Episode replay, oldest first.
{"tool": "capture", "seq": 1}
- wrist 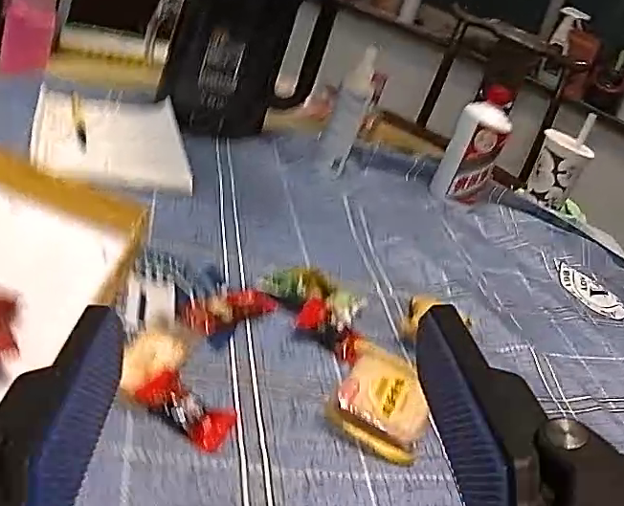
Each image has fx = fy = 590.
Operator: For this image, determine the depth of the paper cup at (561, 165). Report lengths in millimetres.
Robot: 847
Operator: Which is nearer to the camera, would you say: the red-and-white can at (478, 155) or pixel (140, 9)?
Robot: red-and-white can at (478, 155)
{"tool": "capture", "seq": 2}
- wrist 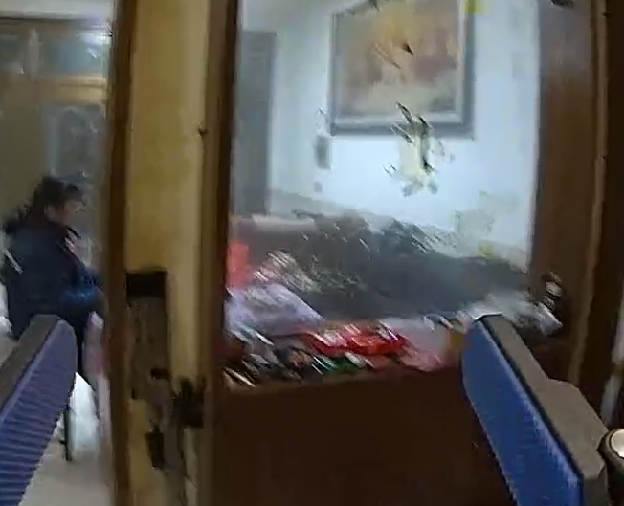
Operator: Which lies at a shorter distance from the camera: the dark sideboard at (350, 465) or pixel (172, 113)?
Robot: pixel (172, 113)
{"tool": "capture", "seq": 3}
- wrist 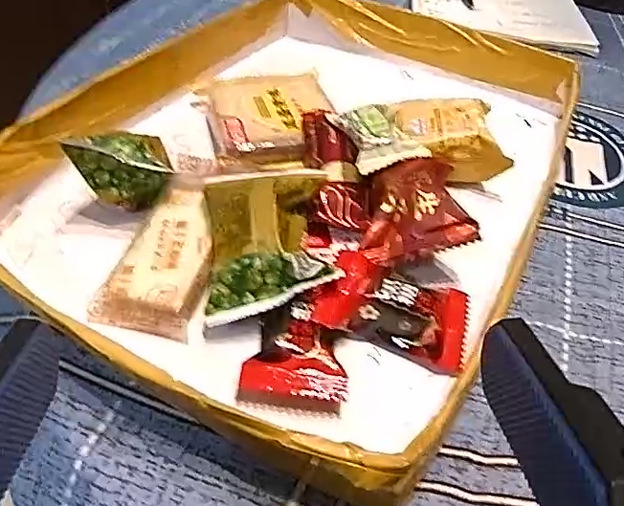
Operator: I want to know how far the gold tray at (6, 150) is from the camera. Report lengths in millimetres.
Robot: 245
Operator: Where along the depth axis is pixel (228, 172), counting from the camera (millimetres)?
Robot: 264
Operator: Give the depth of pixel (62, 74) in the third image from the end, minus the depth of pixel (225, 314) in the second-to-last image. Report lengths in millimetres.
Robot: -603
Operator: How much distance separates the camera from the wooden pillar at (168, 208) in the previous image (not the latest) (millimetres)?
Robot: 1337
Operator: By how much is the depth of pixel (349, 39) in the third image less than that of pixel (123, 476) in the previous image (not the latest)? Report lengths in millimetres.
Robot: 948
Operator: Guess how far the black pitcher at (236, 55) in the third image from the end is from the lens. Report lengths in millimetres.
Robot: 694
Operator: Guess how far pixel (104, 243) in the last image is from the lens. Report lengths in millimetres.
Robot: 256
